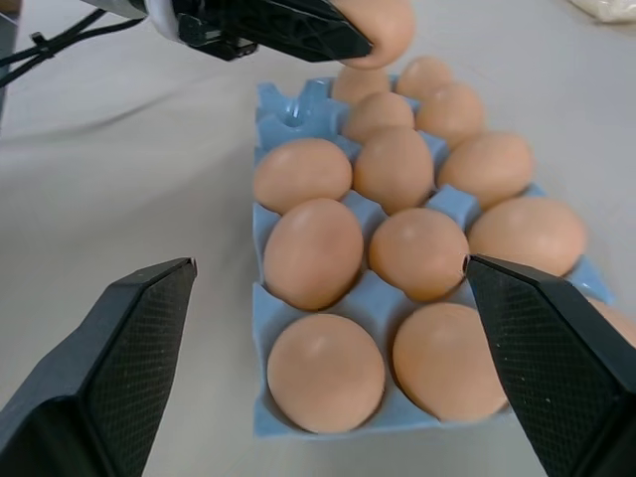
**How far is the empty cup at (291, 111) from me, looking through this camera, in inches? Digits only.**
10.1

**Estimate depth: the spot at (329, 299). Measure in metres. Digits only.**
0.147

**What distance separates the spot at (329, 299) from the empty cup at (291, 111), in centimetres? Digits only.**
15.3

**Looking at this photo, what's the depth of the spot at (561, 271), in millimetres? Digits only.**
153

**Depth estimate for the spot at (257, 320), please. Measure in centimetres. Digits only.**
14.1

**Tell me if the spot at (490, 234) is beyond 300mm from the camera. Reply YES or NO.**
NO.

